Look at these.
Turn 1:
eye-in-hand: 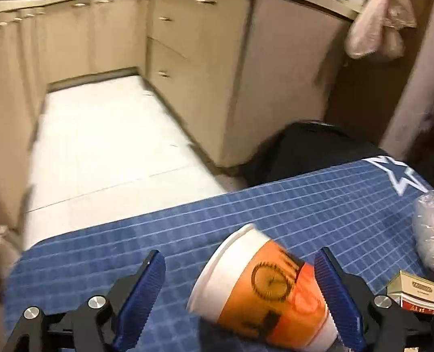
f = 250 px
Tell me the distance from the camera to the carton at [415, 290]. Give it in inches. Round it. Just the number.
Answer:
6
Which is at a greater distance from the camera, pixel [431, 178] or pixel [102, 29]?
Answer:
pixel [102, 29]
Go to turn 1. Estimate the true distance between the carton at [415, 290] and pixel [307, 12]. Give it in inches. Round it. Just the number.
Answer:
32
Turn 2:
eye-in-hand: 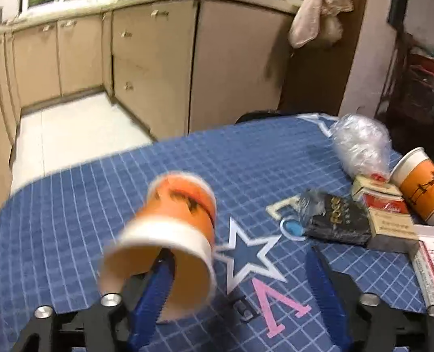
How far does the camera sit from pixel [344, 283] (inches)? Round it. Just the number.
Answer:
3
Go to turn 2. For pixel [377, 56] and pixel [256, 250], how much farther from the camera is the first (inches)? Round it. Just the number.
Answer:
31
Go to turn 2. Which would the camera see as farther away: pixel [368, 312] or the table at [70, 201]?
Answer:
table at [70, 201]
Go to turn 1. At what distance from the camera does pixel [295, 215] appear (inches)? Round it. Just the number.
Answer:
9
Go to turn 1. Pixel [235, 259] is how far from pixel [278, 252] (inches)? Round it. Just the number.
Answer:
1
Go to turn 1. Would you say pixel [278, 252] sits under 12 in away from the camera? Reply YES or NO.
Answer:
YES.
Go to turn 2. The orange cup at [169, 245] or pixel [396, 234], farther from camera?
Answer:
pixel [396, 234]
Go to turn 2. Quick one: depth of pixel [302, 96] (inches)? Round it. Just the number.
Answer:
42
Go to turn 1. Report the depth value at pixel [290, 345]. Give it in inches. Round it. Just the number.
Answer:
5
